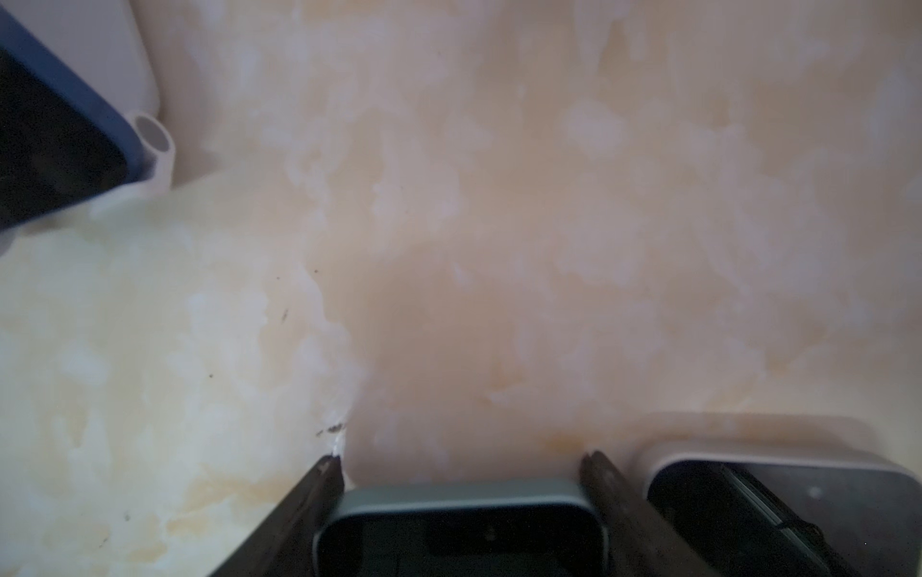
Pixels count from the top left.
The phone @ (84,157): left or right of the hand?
left
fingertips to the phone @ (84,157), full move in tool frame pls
Left: 8.6 centimeters, up: 8.0 centimeters, forward: 2.0 centimeters
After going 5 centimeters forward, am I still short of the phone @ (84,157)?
No
